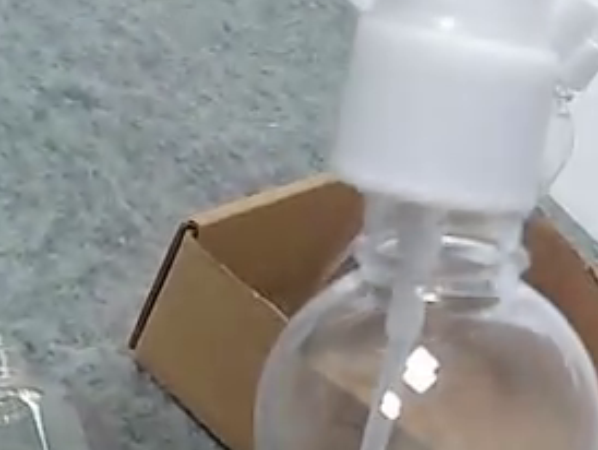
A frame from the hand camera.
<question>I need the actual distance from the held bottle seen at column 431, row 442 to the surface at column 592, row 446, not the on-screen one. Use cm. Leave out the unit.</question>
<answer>2.4</answer>
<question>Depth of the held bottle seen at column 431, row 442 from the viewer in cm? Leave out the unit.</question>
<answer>11.4</answer>
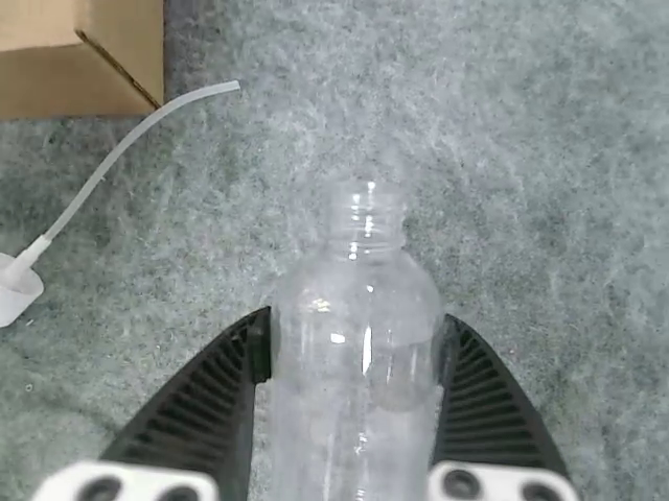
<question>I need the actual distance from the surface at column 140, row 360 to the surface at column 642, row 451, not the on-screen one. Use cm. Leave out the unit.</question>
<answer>18.3</answer>
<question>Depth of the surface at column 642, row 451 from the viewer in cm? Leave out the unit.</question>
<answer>16.6</answer>
